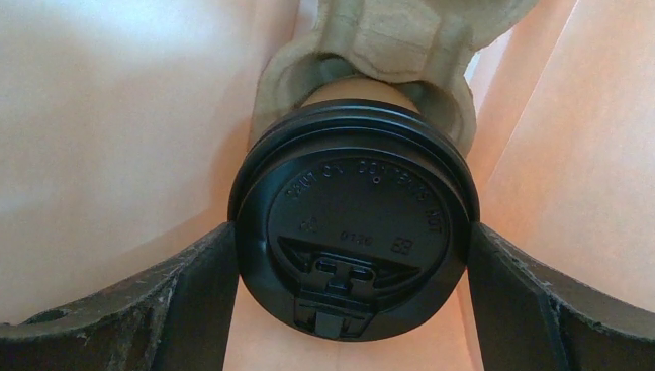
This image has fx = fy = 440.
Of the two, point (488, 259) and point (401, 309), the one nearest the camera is point (488, 259).
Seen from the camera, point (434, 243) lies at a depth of 13 cm.
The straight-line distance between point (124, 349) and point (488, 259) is 9 cm.
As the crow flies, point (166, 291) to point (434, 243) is 8 cm.
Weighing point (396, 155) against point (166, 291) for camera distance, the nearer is point (166, 291).
